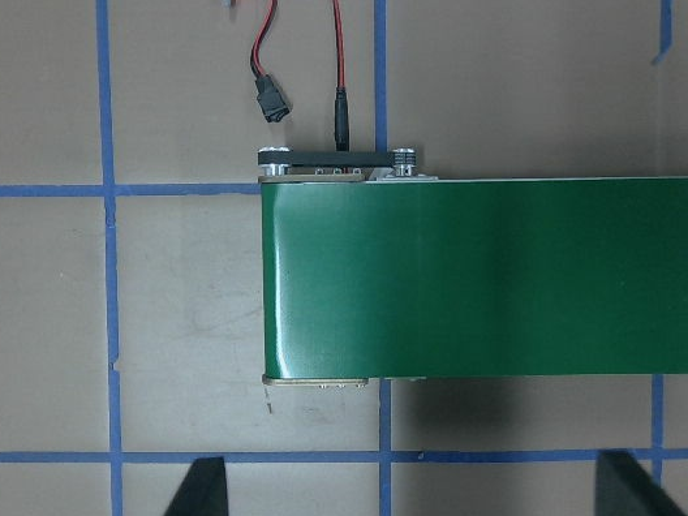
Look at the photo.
**Compute the depth of the point at x=441, y=176 in camera coordinates. I need it in centimetres.**
52.0 cm

**What depth does the camera see the point at x=4, y=37 at (centimetres)?**
52.7 cm

**Distance from camera to the point at x=585, y=507: does it exceed 20 cm?**
Yes

**How far off is the point at x=399, y=458 from whoever took this picture (centimetres)?**
53.5 cm

